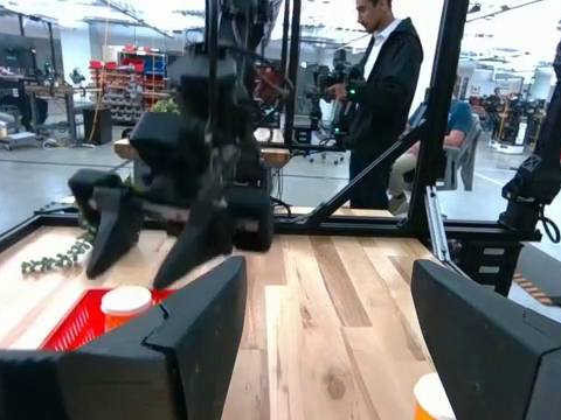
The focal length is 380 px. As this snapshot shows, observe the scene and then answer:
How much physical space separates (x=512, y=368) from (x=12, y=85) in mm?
5793

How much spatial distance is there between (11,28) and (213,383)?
5826 mm

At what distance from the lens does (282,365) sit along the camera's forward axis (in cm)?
39.2

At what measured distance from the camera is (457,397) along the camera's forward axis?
8.3 cm

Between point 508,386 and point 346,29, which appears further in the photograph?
point 346,29

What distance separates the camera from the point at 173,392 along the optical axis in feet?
0.214

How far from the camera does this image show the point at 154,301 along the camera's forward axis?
1.363 ft

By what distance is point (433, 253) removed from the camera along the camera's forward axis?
2.314ft

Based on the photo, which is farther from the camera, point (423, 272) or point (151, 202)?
point (151, 202)

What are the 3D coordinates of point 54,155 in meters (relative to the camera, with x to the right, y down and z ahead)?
(-2.689, -0.646, 4.633)

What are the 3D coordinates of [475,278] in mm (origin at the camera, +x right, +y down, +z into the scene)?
(427, 150, 804)

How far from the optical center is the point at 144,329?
0.066m

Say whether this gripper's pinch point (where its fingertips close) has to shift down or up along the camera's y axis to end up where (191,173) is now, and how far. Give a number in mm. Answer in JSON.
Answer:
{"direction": "up", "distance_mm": 53}

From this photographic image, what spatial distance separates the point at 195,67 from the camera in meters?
0.353

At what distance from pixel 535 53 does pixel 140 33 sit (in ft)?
15.029

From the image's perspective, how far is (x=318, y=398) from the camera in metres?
0.352

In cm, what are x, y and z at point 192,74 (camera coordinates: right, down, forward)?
(-7.9, -12.3, 34.6)

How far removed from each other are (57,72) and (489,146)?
17.559 feet

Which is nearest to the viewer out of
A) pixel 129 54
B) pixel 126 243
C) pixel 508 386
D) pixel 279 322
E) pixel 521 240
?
pixel 508 386

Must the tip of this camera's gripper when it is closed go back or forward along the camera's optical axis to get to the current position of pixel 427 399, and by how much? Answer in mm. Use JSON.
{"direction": "forward", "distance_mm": 161}

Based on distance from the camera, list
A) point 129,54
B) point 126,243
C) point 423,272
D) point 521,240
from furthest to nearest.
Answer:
point 129,54 → point 521,240 → point 126,243 → point 423,272

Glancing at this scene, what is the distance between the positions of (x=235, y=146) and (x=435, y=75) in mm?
509

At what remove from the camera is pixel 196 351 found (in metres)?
0.074

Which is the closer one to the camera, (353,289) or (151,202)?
(151,202)

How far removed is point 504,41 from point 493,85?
0.502 meters

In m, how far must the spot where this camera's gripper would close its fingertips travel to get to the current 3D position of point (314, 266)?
0.522

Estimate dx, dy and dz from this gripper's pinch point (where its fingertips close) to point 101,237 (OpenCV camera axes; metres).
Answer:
(-0.162, 0.002, 0.206)
